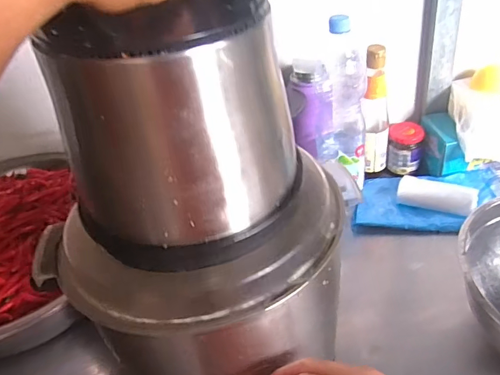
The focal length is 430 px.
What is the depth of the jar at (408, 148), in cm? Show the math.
Edge pixels: (407, 120), (401, 176)
Real size ≈ 11.2 cm
Apparent size = √((407 − 401)² + (176 − 120)²) = 56 px
Depth = focal length × real size / apparent size = 430 × 11.2 / 56 = 86.0 cm
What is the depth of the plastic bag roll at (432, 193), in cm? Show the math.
Edge pixels: (397, 188), (477, 203)
Real size ≈ 14.4 cm
Apparent size = √((477 − 397)² + (203 − 188)²) = 81 px
Depth = focal length × real size / apparent size = 430 × 14.4 / 81 = 76.4 cm
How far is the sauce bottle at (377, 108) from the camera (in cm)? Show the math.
Edge pixels: (372, 44), (378, 173)
Real size ≈ 24.1 cm
Apparent size = √((378 − 372)² + (173 − 44)²) = 129 px
Depth = focal length × real size / apparent size = 430 × 24.1 / 129 = 80.3 cm
